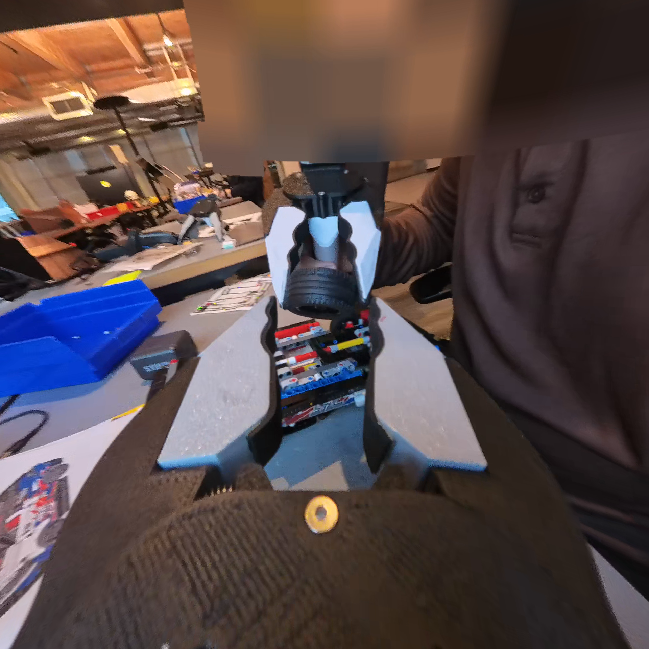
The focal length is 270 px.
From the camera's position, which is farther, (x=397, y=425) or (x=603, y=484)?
(x=603, y=484)

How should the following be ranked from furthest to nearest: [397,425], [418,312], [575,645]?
[418,312] → [397,425] → [575,645]

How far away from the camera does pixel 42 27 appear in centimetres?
250.9

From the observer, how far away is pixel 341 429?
0.28 meters

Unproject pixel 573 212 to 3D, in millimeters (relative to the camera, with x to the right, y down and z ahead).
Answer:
(170, -77, 186)

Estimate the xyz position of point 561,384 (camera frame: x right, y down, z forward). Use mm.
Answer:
(179, 45, 206)

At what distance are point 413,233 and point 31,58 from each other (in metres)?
7.39

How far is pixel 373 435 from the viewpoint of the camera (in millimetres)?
73

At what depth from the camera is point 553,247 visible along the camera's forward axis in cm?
20.4

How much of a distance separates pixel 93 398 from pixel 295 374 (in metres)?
0.36

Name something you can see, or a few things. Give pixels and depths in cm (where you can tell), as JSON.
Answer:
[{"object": "wheel", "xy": [321, 293], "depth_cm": 15.4}, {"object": "chassis", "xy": [319, 368], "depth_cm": 26.7}, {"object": "counter", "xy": [312, 453], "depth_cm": 26.2}, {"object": "blue bin", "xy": [70, 337]}]

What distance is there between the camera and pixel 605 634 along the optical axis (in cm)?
4.0

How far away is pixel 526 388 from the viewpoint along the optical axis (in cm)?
23.1

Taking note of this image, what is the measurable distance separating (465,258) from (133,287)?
62.2 cm

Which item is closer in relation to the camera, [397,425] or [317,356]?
[397,425]

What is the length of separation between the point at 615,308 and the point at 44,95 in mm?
7918

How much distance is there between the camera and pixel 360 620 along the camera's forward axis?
0.127 feet

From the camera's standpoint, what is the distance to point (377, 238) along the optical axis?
0.642 feet
